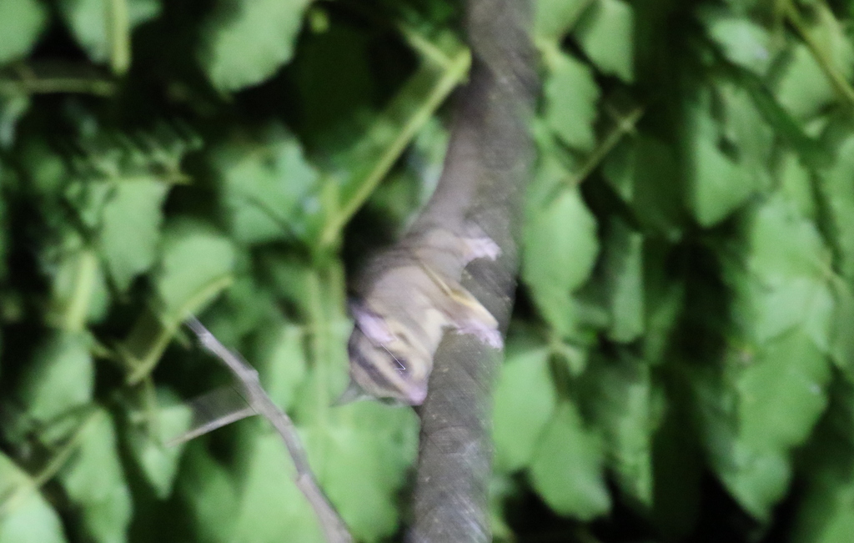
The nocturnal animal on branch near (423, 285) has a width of 6.9 cm.
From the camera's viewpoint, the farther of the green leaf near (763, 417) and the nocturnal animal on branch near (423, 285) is the green leaf.
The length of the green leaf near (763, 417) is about 13.0 cm.
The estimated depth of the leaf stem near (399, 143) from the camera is 74.1 cm.
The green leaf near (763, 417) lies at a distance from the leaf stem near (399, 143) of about 32.8 cm.
